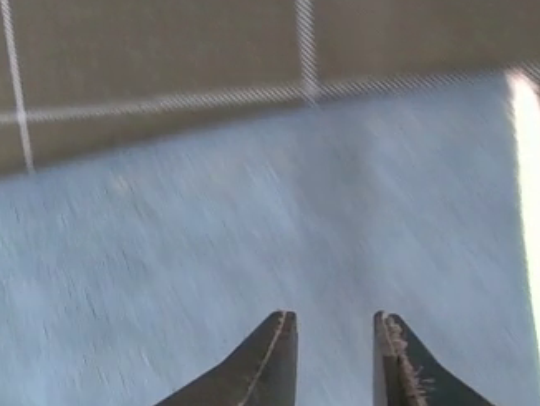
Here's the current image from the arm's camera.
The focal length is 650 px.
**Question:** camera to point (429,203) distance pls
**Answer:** I'd say 8.4 inches.

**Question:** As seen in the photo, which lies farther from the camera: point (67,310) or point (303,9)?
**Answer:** Point (67,310) sits farther back.

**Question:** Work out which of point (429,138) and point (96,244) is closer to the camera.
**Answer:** Should be point (429,138).

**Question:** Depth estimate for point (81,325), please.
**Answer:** Its depth is about 10.1 inches.

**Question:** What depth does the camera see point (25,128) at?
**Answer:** I'd estimate 9.8 inches.

